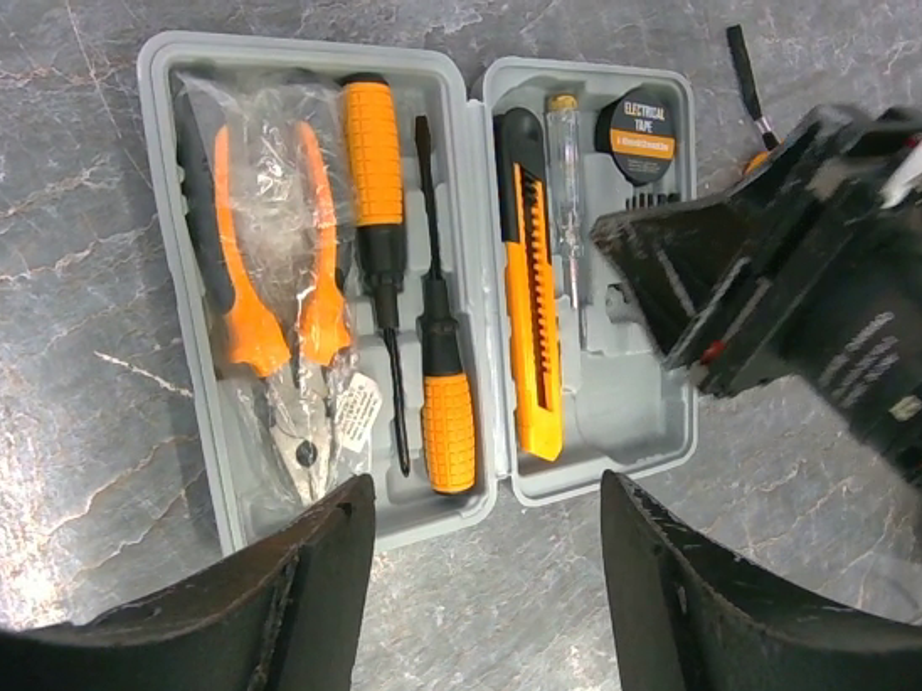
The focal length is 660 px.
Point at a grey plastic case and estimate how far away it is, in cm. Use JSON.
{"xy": [628, 412], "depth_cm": 36.4}
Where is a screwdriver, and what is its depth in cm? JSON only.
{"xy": [448, 404], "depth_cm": 28.5}
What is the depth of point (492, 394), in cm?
29.6
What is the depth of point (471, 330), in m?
0.29
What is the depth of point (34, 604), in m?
0.24
